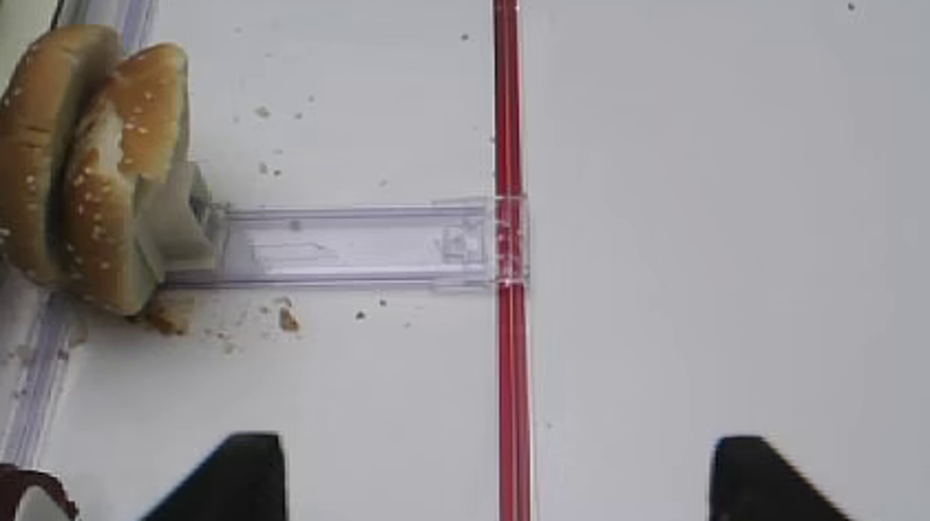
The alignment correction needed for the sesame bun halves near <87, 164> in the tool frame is 120 millimeters to the left and 33 millimeters down.
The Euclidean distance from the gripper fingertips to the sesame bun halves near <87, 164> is 233 millimeters.
